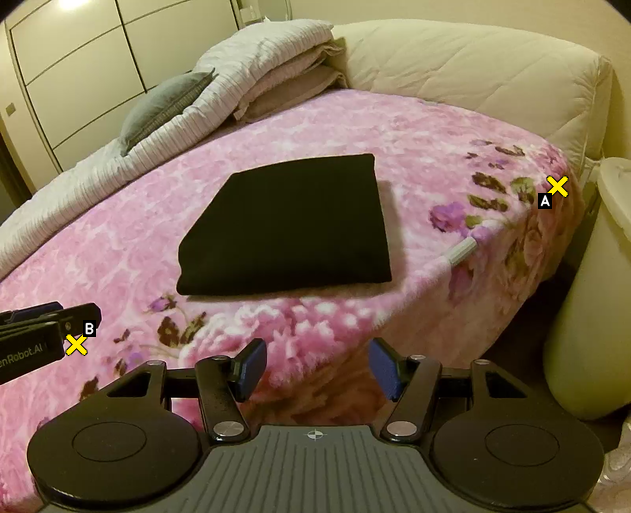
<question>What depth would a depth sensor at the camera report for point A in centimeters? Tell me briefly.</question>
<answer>37 cm.</answer>
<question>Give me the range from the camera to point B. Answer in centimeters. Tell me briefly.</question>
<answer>Estimated at 31 cm.</answer>
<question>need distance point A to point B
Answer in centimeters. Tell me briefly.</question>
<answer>About 83 cm, straight-line.</answer>
